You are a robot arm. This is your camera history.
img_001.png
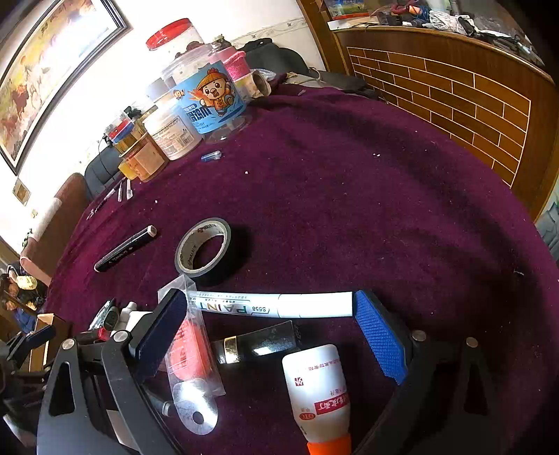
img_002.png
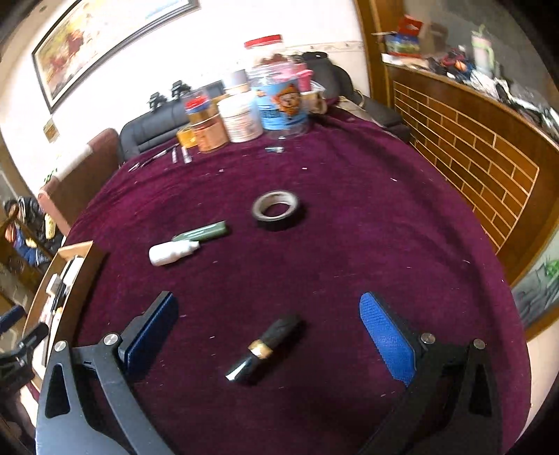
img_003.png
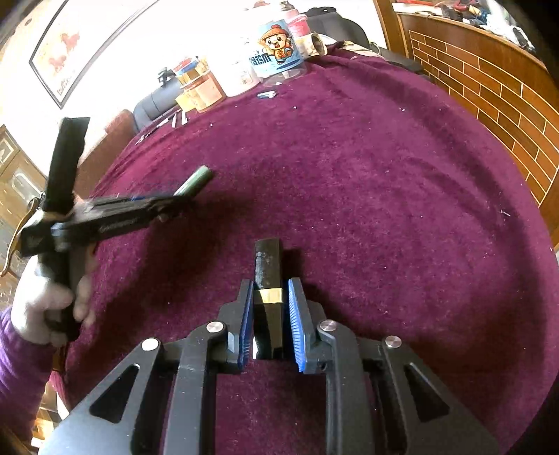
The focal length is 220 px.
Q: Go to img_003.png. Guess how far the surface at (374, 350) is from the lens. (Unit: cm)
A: 6.5
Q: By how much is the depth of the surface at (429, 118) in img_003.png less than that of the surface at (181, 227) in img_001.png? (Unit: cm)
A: 8.3
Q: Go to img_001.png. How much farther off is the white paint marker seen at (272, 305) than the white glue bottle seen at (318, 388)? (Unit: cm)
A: 4.9
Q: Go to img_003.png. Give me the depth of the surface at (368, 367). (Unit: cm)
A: 6.2
